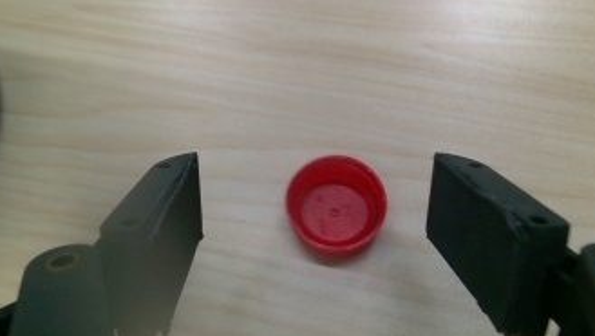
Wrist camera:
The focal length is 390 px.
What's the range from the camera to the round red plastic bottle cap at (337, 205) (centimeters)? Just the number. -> 13.9
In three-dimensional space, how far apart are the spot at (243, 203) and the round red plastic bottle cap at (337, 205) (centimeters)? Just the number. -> 3.4
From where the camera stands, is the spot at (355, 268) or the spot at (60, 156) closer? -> spot at (355, 268)
